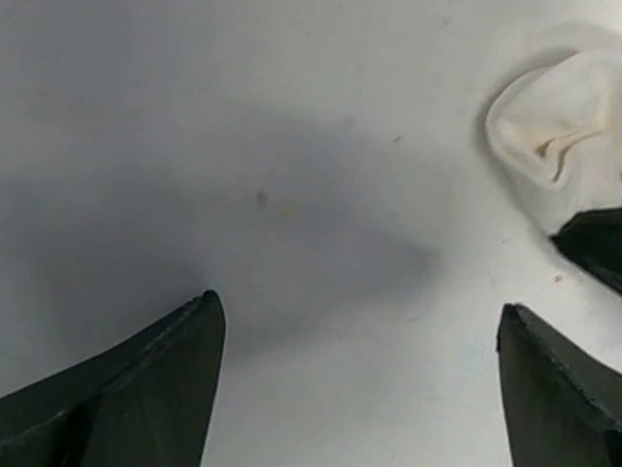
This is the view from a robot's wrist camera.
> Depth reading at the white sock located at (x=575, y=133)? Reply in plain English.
The distance from the camera to the white sock located at (x=575, y=133) comes out to 17.8 centimeters.
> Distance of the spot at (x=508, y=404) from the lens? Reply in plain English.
The estimated depth of the spot at (x=508, y=404) from the camera is 13.4 centimeters.
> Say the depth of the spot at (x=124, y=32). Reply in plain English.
Seen from the camera, the spot at (x=124, y=32) lies at a depth of 12.3 centimeters.
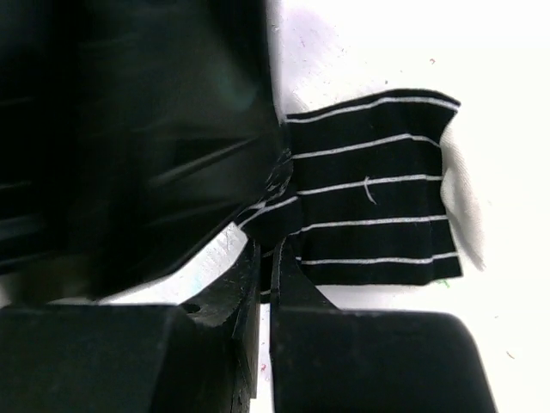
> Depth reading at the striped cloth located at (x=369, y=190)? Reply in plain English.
The distance from the camera to the striped cloth located at (x=369, y=190) comes out to 14.7 centimeters.
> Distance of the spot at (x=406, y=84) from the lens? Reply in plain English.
The estimated depth of the spot at (x=406, y=84) from the camera is 15.5 centimeters.
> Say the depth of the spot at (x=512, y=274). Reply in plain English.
Seen from the camera, the spot at (x=512, y=274) lies at a depth of 15.6 centimeters.
